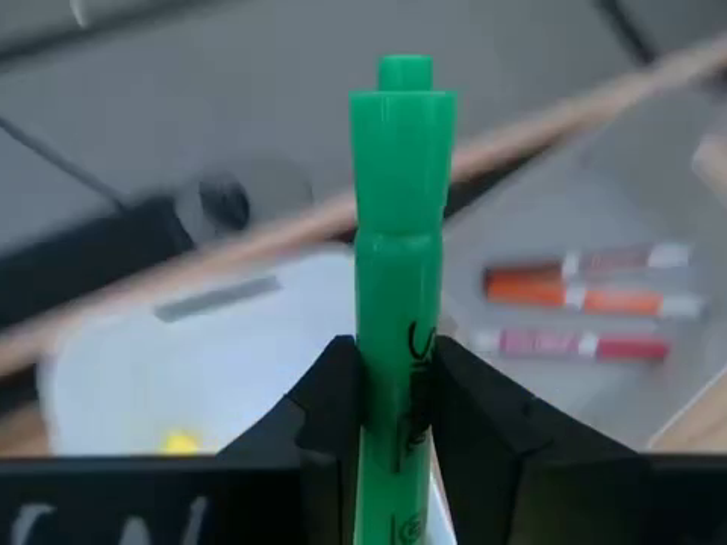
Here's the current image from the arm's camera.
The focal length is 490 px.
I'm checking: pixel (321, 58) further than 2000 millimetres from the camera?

no

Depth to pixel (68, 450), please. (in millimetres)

178 millimetres

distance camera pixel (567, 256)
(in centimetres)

30.9 centimetres

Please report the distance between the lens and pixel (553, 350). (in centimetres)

29.2 centimetres

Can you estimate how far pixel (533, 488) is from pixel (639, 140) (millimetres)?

307 millimetres

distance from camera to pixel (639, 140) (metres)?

0.302 metres

